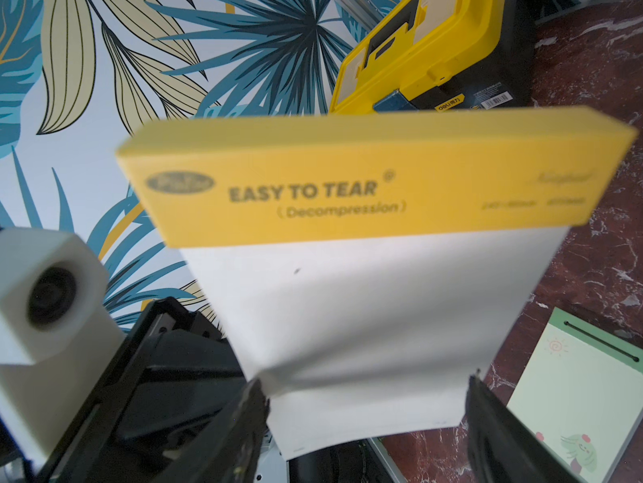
What size is the yellow back cover at column 265, row 180 along its longest edge? I need it in centimeters. 9.4
Please report the distance between the lens and the yellow back cover at column 265, row 180. I need it in centimeters. 5.1
